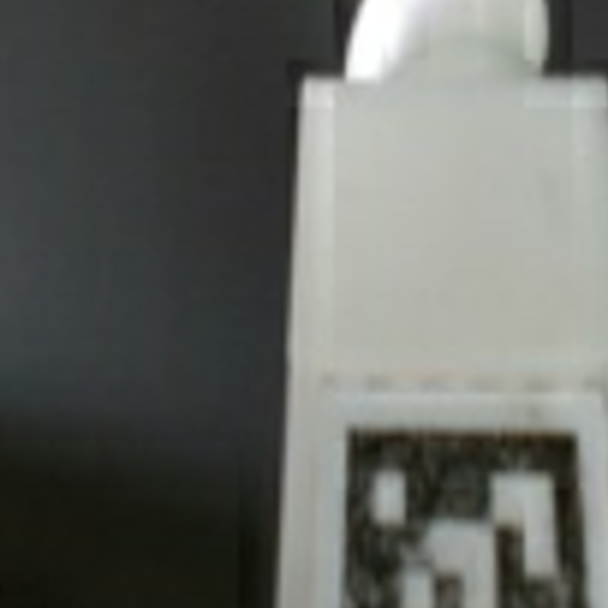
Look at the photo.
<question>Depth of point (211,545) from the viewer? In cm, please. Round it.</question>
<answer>From the viewpoint of this photo, point (211,545) is 17 centimeters away.</answer>
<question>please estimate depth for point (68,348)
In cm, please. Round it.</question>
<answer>Along the camera's viewing axis, point (68,348) is 18 centimeters out.</answer>
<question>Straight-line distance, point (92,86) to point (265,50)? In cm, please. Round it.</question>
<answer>Going straight from point (92,86) to point (265,50) covers 3 centimeters.</answer>
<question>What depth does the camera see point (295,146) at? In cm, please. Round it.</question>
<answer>Seen from the camera, point (295,146) lies at a depth of 17 centimeters.</answer>
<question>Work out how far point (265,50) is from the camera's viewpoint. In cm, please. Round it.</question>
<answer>In camera coordinates, point (265,50) has a depth of 17 centimeters.</answer>
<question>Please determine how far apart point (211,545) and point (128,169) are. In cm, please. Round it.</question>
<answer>The real-world distance between point (211,545) and point (128,169) is approximately 4 centimeters.</answer>
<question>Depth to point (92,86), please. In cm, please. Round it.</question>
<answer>By my estimate, point (92,86) is 18 centimeters from the camera.</answer>
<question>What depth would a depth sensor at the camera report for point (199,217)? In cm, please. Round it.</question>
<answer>From the viewpoint of this photo, point (199,217) is 17 centimeters away.</answer>
